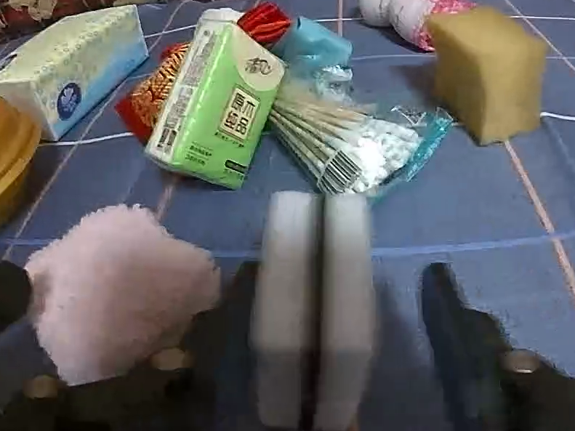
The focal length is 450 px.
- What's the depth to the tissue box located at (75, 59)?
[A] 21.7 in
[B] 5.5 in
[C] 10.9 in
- C
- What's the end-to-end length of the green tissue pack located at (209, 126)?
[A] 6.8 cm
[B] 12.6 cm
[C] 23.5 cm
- A
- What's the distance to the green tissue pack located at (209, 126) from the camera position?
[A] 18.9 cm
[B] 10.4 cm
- A
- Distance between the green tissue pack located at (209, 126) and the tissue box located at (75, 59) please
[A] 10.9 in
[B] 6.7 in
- B
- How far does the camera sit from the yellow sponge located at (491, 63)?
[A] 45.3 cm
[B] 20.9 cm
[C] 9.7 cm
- B
